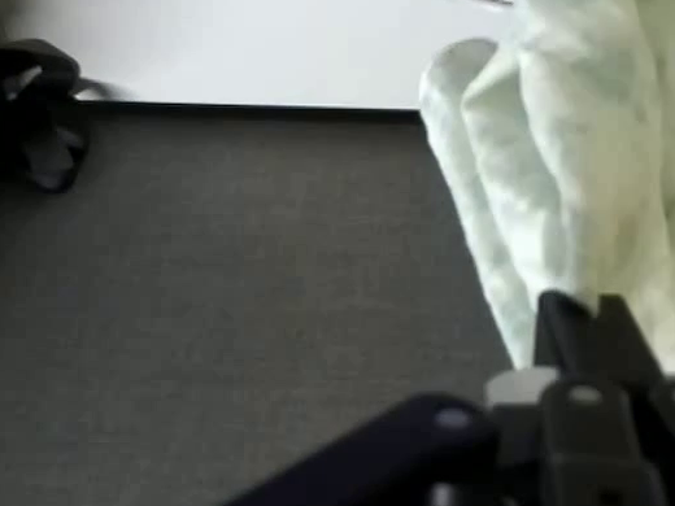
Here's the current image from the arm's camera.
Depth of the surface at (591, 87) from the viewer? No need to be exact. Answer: 17 centimetres.
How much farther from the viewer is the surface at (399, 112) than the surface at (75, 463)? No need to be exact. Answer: 18 centimetres.
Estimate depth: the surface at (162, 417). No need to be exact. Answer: 62 centimetres.
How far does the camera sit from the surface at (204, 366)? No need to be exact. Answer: 64 centimetres.
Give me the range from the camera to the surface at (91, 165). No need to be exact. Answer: 79 centimetres.
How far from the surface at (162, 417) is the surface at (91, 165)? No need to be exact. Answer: 26 centimetres.
